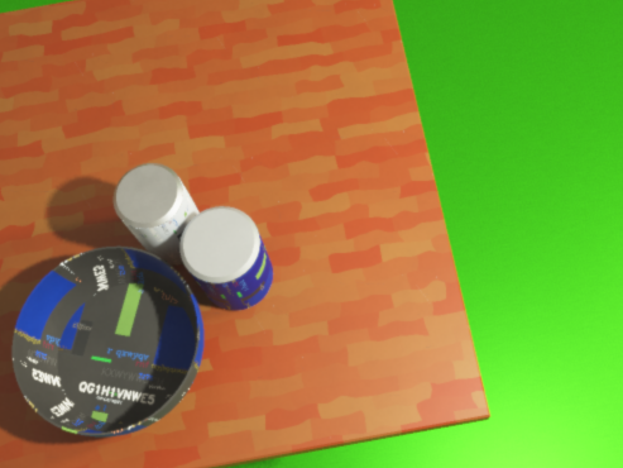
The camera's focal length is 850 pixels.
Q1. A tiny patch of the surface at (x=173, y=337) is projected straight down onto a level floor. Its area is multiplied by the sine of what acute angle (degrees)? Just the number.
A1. 90

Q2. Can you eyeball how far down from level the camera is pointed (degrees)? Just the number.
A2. 70

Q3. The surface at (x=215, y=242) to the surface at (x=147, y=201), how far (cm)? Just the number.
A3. 7.4

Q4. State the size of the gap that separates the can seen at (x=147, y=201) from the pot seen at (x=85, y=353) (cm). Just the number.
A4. 0.8

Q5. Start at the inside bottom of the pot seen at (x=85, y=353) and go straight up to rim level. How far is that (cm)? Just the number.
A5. 6.7

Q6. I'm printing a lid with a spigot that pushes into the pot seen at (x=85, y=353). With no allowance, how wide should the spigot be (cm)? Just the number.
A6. 17.2

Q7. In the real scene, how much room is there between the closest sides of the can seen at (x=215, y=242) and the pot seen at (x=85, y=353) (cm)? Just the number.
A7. 0.8

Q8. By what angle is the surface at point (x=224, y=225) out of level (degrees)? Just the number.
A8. 0

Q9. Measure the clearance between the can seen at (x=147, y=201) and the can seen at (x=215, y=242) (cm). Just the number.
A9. 1.1

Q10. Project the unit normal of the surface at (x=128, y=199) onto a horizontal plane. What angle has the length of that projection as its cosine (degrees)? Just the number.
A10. 90

